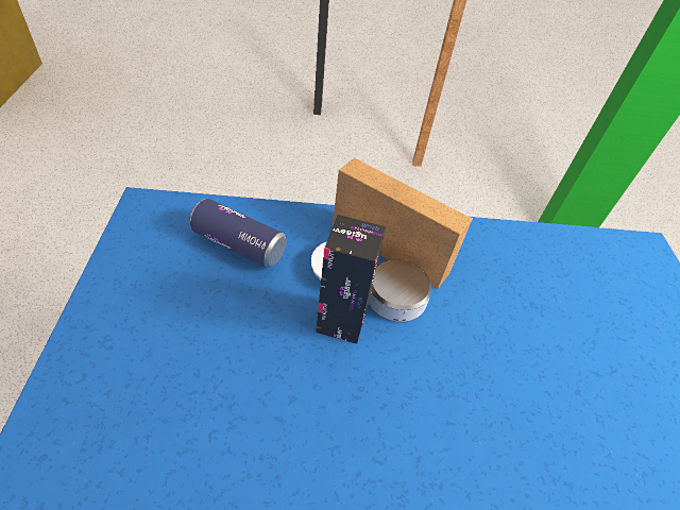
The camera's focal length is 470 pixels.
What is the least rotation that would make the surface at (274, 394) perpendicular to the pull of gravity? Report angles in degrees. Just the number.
0
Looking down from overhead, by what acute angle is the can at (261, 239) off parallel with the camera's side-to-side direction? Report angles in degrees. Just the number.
28
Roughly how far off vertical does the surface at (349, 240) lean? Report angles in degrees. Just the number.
90
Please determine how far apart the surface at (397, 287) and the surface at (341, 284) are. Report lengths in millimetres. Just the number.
126
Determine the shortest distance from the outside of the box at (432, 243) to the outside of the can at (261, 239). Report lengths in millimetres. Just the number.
87
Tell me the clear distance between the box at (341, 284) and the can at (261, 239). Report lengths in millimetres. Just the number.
92
